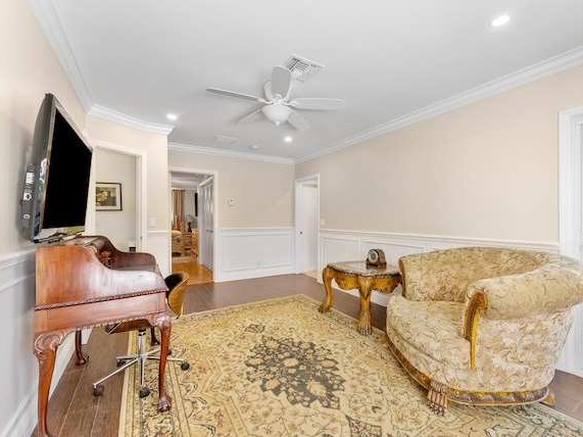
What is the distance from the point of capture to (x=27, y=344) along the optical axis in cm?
167

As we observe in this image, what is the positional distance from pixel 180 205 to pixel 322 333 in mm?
8576

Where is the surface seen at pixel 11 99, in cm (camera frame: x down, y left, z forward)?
(-61, 144, 147)

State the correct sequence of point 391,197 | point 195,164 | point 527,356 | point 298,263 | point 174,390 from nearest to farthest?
point 527,356
point 174,390
point 391,197
point 195,164
point 298,263

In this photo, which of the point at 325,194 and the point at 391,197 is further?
the point at 325,194

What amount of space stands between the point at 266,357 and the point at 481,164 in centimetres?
278

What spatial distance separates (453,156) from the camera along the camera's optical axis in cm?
290

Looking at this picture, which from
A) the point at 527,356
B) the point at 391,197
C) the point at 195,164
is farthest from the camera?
the point at 195,164

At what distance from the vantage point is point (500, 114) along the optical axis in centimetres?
250

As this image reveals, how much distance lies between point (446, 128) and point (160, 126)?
365 cm

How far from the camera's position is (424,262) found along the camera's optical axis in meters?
2.49

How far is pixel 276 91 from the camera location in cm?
230

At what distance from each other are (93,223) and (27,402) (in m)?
1.93

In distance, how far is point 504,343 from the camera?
1.55 metres

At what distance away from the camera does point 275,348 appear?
98.9 inches

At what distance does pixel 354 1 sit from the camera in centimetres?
161

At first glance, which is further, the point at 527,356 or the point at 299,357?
the point at 299,357

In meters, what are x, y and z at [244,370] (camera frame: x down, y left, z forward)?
(1.21, 0.37, 2.18)

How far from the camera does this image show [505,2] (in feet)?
5.19

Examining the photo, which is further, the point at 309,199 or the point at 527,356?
the point at 309,199

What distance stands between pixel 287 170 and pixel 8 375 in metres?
5.01

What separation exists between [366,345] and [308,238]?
3715 mm

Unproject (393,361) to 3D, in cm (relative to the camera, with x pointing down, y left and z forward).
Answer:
(121, -87, 225)
